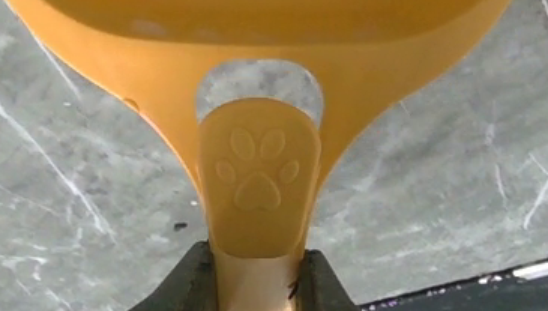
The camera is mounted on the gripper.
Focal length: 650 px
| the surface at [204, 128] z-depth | 12 centimetres. |
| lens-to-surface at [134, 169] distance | 25 centimetres. |
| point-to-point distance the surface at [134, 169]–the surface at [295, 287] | 13 centimetres. |
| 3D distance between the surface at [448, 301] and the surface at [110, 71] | 26 centimetres. |
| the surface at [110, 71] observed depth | 12 centimetres. |
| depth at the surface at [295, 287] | 14 centimetres. |
